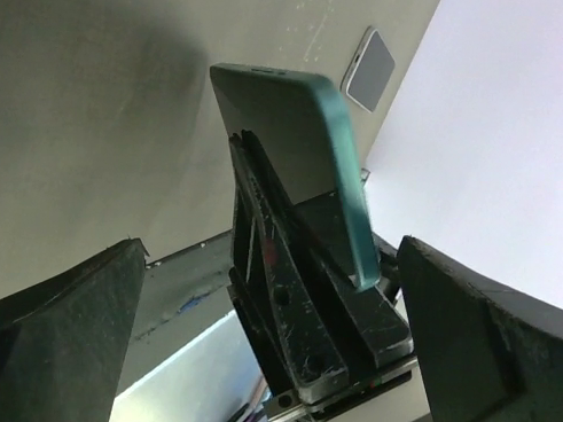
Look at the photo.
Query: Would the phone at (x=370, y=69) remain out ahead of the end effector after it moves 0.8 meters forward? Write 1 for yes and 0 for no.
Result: 0
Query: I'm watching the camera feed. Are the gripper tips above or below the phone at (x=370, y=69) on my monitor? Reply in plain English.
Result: In the shot, the gripper tips are below the phone at (x=370, y=69).
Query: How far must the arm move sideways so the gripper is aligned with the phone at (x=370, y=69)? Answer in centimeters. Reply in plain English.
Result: Taken left-right from the claw, the phone at (x=370, y=69) is located 11.2 centimeters to the right.
